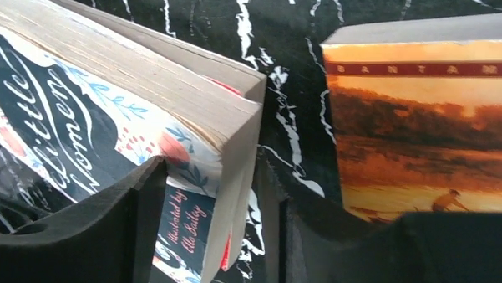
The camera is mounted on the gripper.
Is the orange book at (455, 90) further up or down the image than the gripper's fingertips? Up.
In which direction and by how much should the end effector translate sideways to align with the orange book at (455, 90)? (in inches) Right 2.6 in.
